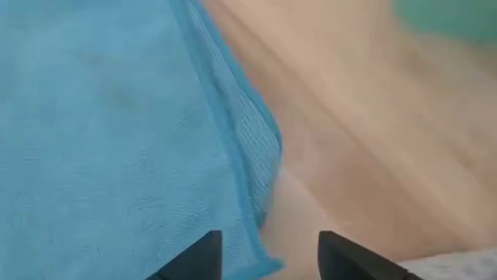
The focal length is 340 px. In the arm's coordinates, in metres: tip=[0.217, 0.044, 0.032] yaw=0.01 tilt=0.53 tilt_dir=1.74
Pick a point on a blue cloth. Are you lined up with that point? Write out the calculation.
Blue cloth: pixel (117, 138)
Going straight down, the gripper lands at: (271, 241)
Offset right in the image ≈ -0.080 m
Offset up in the image ≈ 0.053 m
Image right, in the arm's axes = (cos(yaw), sin(yaw)) = (cos(0.01), sin(0.01)) = (1.000, 0.010)
Image up, in the arm's axes = (-sin(yaw), cos(yaw)) = (-0.010, 1.000)
Move = offset right × image right + offset up × image up = -0.080 × (1.000, 0.010) + 0.053 × (-0.010, 1.000) = (-0.081, 0.052) m
Target = tip + move = (0.217, 0.044) + (-0.081, 0.052) = (0.136, 0.096) m
Length of the move = √((-0.081)² + 0.052²) = 0.096 m
Lined up (within 0.02 m)? 0.096 ≥ 0.02, so no
